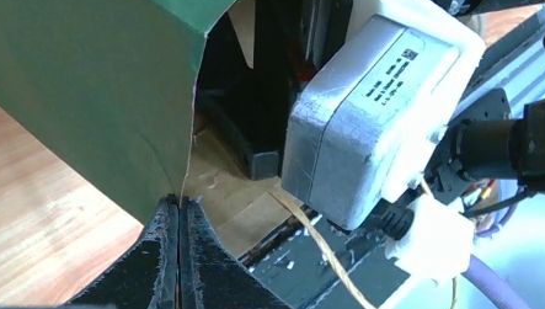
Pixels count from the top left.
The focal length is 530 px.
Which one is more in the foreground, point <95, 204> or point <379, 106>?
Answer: Point <379, 106>
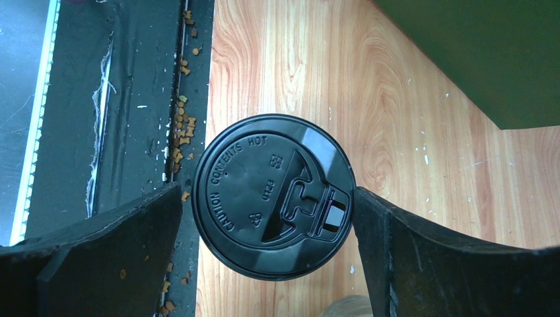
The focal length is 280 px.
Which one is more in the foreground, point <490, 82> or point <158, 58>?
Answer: Point <490, 82>
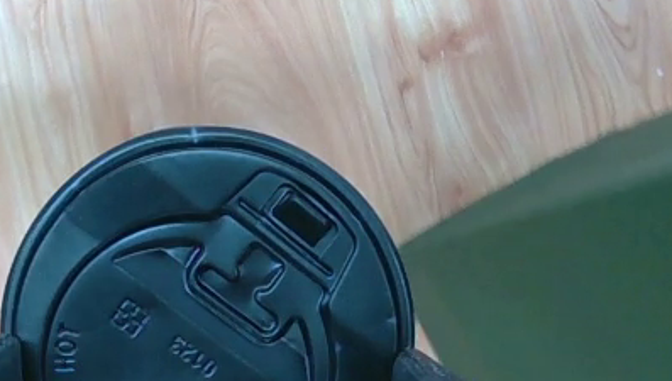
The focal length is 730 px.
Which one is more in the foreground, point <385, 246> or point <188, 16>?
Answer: Point <385, 246>
